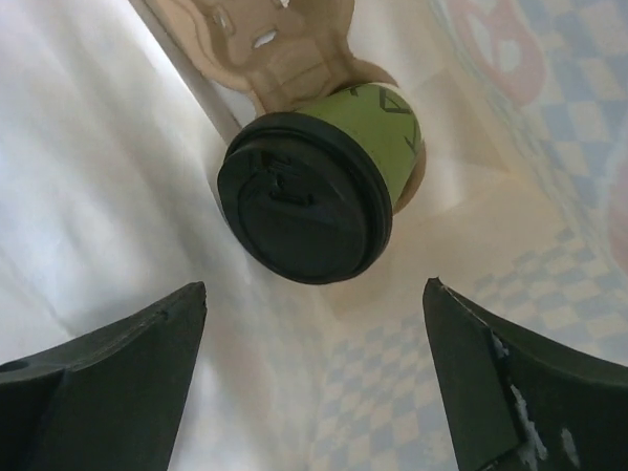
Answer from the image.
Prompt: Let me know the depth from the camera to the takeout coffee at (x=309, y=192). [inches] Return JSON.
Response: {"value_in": 7.1}

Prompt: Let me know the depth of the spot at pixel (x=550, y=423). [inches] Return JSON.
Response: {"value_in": 2.7}

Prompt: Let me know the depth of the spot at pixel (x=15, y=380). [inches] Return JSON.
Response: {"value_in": 2.4}

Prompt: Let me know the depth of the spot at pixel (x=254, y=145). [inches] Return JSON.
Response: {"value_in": 7.0}

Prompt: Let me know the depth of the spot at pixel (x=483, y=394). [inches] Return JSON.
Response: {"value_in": 3.8}

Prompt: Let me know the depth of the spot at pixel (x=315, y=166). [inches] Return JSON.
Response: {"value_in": 6.8}

